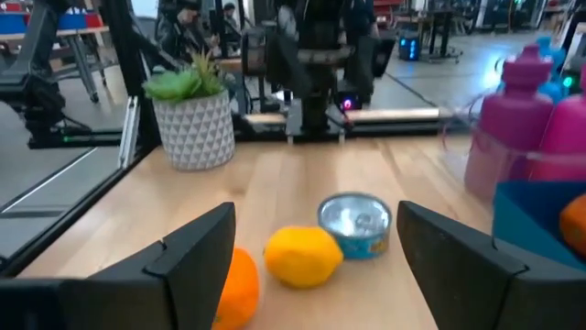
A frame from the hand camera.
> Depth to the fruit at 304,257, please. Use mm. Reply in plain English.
The range from the camera to the fruit at 304,257 is 278 mm.
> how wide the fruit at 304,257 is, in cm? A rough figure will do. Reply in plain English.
The fruit at 304,257 measures 7 cm across.
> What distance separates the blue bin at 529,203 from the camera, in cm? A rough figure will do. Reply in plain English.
Looking through the camera, the blue bin at 529,203 is about 33 cm away.
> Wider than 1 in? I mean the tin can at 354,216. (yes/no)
Yes
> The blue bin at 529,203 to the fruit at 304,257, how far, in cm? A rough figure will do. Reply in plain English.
The straight-line distance between the blue bin at 529,203 and the fruit at 304,257 is 27 cm.
